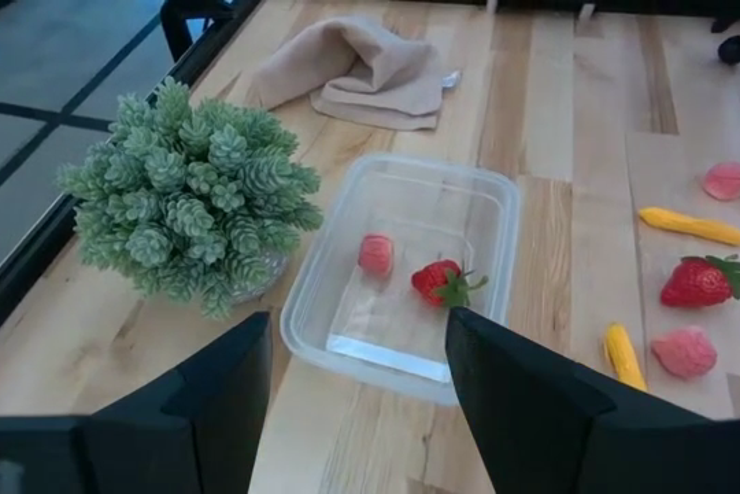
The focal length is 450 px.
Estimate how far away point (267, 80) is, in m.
0.44
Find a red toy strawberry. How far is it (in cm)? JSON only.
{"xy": [440, 283], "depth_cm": 29.6}
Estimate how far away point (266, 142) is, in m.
0.28
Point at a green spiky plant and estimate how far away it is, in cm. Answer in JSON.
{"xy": [191, 187], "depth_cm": 24.1}
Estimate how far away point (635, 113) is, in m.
0.41
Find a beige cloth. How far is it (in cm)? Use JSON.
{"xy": [376, 70], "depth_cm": 42.7}
